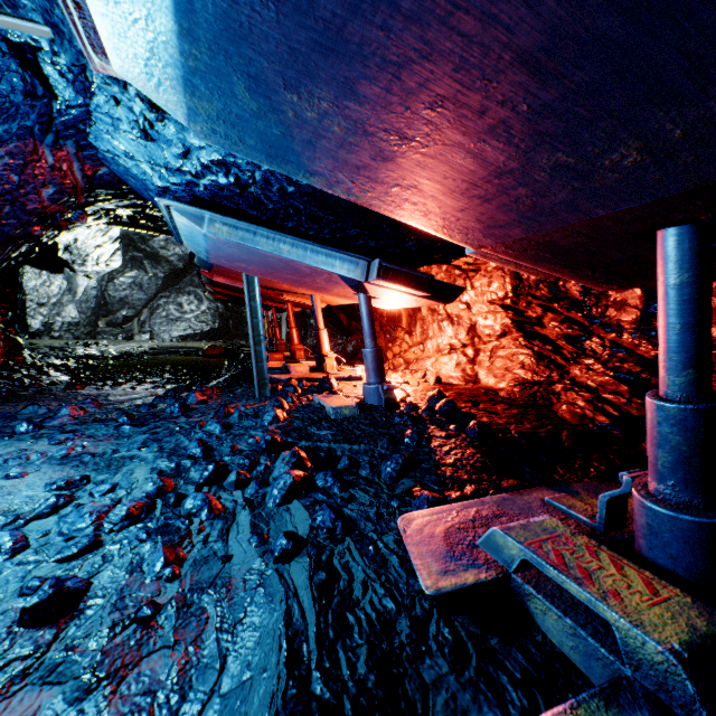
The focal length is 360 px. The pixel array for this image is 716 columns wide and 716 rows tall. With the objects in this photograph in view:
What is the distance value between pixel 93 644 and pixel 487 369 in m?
5.64

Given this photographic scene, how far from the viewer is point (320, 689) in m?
1.20

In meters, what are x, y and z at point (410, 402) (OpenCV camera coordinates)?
(0.62, 0.53, 4.27)

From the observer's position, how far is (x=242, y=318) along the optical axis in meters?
19.7

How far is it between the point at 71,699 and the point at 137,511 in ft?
3.81

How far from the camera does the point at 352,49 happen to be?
2.94 ft

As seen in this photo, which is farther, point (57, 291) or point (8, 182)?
point (57, 291)

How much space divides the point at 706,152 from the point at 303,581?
2143 mm

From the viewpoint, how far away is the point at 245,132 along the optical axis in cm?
138

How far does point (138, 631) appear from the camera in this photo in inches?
57.4

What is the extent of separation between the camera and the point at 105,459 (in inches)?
127

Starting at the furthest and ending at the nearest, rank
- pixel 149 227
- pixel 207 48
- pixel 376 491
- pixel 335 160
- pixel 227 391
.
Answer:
1. pixel 149 227
2. pixel 227 391
3. pixel 376 491
4. pixel 335 160
5. pixel 207 48

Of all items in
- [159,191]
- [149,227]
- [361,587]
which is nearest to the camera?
[361,587]

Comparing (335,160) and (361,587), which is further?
(361,587)

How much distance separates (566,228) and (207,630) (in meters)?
2.29

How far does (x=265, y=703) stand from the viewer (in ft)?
3.78

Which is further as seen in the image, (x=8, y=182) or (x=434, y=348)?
(x=434, y=348)

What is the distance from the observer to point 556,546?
5.05ft

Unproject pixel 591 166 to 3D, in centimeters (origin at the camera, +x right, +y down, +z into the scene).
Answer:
(73, -60, 113)

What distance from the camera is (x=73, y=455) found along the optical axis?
3.21m

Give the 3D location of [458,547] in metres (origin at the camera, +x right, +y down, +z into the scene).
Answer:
(0.49, 0.94, 1.77)

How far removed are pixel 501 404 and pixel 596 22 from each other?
4423mm

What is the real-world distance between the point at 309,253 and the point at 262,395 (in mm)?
2502
